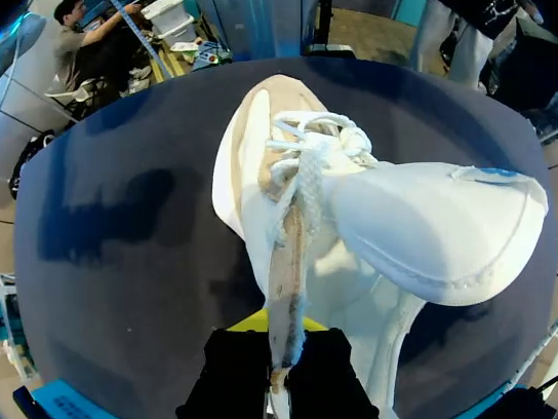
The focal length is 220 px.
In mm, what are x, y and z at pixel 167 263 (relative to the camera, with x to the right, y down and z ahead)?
(-137, 64, 235)

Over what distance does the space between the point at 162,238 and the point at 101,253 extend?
0.131 metres

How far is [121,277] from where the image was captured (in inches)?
9.29

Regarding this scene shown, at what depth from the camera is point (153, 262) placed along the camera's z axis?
0.237 m

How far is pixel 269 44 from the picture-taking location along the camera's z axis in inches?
19.46

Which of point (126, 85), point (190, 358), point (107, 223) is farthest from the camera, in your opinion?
point (126, 85)

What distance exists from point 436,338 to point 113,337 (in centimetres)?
47.4

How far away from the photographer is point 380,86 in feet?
0.854

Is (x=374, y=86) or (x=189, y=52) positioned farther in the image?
(x=189, y=52)

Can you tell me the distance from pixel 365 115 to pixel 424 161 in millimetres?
99

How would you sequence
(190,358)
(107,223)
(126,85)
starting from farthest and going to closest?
(126,85)
(107,223)
(190,358)

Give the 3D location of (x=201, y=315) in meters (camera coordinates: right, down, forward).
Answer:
(-0.091, 0.123, 0.221)

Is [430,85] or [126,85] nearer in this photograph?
[430,85]

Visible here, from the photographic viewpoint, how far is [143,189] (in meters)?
0.255

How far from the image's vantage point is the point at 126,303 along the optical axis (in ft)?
0.751

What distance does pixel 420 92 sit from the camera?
0.841 feet

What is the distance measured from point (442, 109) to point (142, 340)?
574 mm

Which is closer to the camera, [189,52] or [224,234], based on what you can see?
[224,234]

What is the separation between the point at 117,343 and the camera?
0.218 metres

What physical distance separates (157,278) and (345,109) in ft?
1.064

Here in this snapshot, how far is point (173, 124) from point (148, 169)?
0.074 metres

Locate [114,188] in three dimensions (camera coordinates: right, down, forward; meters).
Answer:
(-0.251, -0.037, 0.261)

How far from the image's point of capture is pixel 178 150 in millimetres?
261
